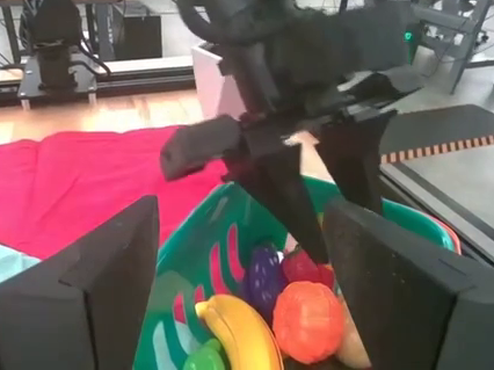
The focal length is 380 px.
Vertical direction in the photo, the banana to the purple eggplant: up.
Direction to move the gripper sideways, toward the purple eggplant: right.
